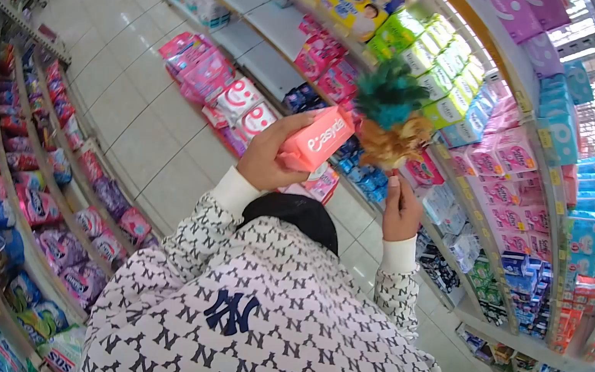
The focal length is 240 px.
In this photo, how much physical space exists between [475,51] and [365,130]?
26.07 inches

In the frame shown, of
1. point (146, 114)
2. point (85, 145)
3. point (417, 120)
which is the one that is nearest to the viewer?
point (417, 120)

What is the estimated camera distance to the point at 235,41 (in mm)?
1170

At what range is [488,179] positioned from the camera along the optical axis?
0.597 metres

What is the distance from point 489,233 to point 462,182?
11.09 inches

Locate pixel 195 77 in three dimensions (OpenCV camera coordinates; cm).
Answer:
(-43.6, -46.0, 86.2)

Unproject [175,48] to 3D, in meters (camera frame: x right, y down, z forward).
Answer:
(-0.552, -0.612, 0.820)

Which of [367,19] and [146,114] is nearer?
[367,19]

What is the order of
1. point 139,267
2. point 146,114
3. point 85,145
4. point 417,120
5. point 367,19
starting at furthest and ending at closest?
1. point 146,114
2. point 85,145
3. point 367,19
4. point 417,120
5. point 139,267

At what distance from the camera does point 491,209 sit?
2.172 ft

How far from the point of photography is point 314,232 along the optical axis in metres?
0.491

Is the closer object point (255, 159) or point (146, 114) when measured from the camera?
point (255, 159)

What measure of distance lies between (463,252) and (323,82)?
3.353 ft

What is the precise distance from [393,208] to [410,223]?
37mm

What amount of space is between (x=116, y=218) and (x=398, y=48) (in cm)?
126.6

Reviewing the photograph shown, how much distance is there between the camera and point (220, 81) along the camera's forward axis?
90.6cm

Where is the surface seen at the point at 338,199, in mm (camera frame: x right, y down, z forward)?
(234, 79, 1342)

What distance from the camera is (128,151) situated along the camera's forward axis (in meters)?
1.121

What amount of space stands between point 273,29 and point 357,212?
42.76 inches

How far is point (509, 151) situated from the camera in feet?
1.288

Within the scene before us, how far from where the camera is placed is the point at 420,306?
151.3 centimetres

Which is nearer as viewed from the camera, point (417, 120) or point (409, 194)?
point (417, 120)

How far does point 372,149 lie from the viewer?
0.328 meters
